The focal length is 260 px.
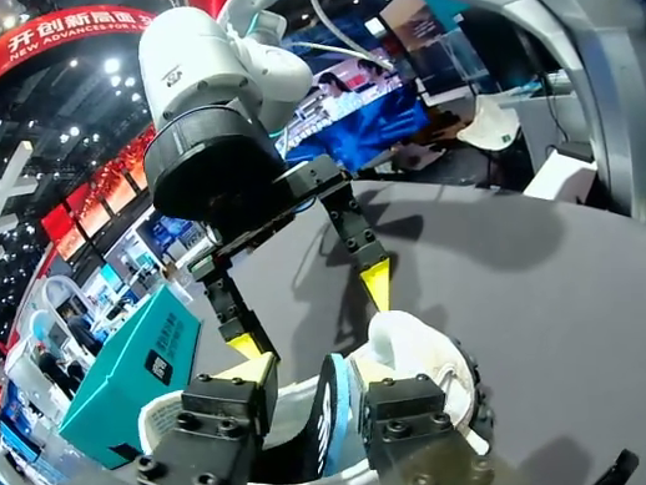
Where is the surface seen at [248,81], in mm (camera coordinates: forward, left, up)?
(179, 59, 131)

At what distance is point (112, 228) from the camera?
196.49 inches

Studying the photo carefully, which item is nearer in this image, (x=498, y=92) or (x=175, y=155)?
(x=175, y=155)

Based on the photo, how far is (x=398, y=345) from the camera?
10.9cm

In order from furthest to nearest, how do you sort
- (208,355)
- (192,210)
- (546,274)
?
(208,355) → (546,274) → (192,210)

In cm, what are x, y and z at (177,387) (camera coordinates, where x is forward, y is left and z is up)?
(35.8, 25.4, -24.7)

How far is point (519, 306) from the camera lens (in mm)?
185

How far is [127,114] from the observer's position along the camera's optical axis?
14.667ft

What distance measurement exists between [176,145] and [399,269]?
12.02 inches

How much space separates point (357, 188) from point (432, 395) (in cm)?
73.9

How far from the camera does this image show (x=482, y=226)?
0.305 meters

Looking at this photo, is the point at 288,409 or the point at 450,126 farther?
the point at 450,126

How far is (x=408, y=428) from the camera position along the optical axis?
0.188 feet

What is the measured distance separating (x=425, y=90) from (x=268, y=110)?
5.171 m

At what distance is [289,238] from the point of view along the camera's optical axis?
0.745 meters

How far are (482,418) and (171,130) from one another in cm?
24.1

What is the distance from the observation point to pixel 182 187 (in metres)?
0.117

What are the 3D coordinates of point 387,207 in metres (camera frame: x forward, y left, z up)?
(0.533, -0.132, 0.073)

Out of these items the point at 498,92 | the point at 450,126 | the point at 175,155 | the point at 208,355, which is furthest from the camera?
the point at 450,126

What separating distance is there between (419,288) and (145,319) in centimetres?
47.5

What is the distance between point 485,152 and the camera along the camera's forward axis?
5.198 ft

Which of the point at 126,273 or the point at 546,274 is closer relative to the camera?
the point at 546,274

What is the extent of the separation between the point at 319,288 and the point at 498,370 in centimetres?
30.7
